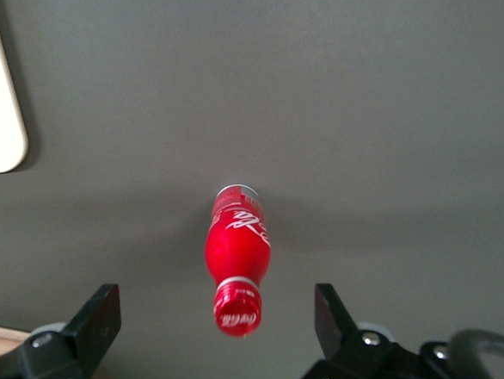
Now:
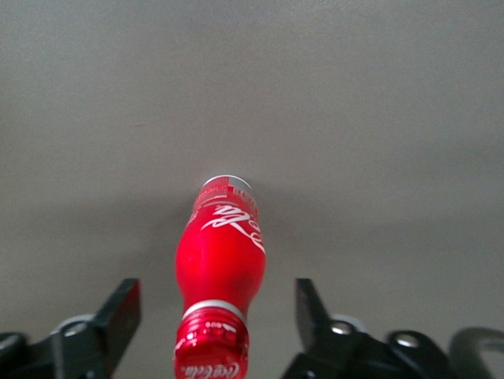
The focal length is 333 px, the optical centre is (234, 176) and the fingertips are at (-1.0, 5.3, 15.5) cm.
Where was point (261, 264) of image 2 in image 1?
[268, 254]
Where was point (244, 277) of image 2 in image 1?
[257, 263]
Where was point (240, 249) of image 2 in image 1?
[253, 244]
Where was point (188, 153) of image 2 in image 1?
[208, 165]
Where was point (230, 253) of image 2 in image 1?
[247, 247]
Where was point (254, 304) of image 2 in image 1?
[263, 282]
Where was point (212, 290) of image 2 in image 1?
[236, 270]
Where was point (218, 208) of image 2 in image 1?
[235, 213]
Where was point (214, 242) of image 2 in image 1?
[235, 238]
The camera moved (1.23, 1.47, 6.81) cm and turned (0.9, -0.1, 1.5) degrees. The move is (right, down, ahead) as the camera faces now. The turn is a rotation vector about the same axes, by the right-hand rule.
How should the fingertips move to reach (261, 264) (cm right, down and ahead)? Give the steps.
In image 1: (268, 254)
Lens distortion: small, but the parallax is too slight for a reliable depth
Depth ≈ 15.3 cm
Right of the camera = (x − centre x) × depth ÷ focal length = (261 − 234) × 15.3 ÷ 333 = 1.2 cm
Down from the camera = (y − centre y) × depth ÷ focal length = (264 − 176) × 15.3 ÷ 333 = 4.0 cm
From the fingertips = (right, down, depth) − fingertips = (1.2, 4.0, 15.3) − (-1.0, 5.3, 15.5) = (2.2, -1.3, -0.2) cm
Between the fingers? maybe
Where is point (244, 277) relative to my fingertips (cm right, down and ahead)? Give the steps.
In image 1: (257, 263)
Lens distortion: small
Without the rotation = (257, 263) rotated by (-0.9, 0.1, -1.5) degrees = (260, 268)
Parallax in x = 260 − 244 = 16 px
Pixels from centre = 260 − 234 = 26 px
Depth = (focal length × move right − pixels from centre × move ahead) ÷ parallax = (333 × 1.23 − 26 × 6.81) ÷ 16 = (409.59 − 177.06) ÷ 16 = 232.53 ÷ 16 = 14.5 cm
Right of the camera = (x − centre x) × depth ÷ focal length = (244 − 234) × 14.5 ÷ 333 = 0.4 cm
Down from the camera = (y − centre y) × depth ÷ focal length = (277 − 176) × 14.5 ÷ 333 = 4.4 cm
From the fingertips = (right, down, depth) − fingertips = (0.4, 4.4, 14.5) − (-1.0, 5.3, 15.5) = (1.4, -0.9, -1.0) cm
Between the fingers? yes
